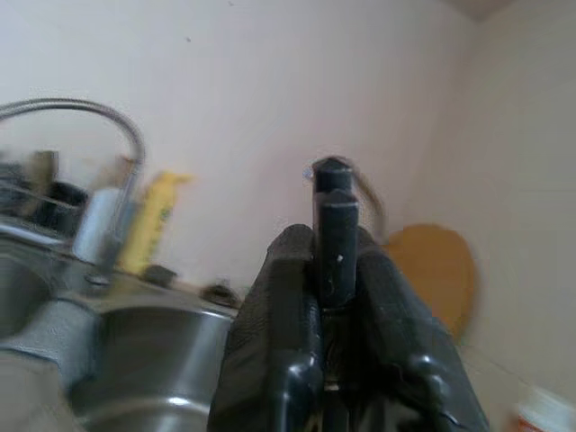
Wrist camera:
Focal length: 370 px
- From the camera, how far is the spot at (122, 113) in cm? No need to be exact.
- 65 cm
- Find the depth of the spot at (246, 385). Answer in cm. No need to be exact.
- 6 cm
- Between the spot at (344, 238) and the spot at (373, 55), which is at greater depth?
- the spot at (373, 55)
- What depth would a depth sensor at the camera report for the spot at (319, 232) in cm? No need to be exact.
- 6 cm
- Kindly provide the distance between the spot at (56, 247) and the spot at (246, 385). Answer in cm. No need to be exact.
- 65 cm
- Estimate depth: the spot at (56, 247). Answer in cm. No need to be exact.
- 59 cm
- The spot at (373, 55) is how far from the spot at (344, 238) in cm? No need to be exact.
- 86 cm
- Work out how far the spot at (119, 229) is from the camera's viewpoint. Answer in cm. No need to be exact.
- 57 cm
